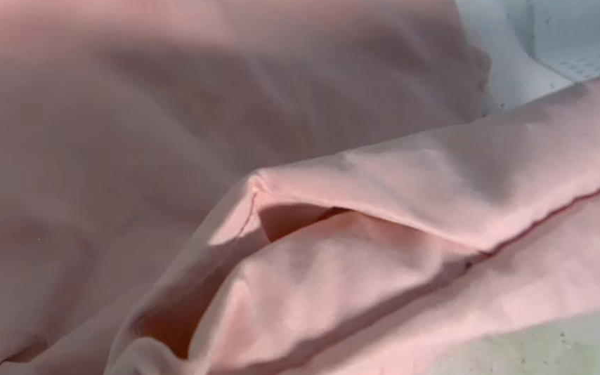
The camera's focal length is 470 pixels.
**Question:** The point at (12, 331) closer than the point at (259, 44)? (Y/N)
**Answer:** Y

**Question:** Work out how far the point at (55, 170) is from the camera's viewpoint. Answer in inches.
**Answer:** 8.8

**Question:** Is the point at (80, 95) more in the foreground than the point at (258, 73)? (Y/N)
**Answer:** Y

**Question:** Give me the depth of the point at (284, 1). Answer in inches.
**Answer:** 14.0

**Question:** does the point at (378, 89) exceed 8 in in distance from the camera
(Y/N)
**Answer:** Y

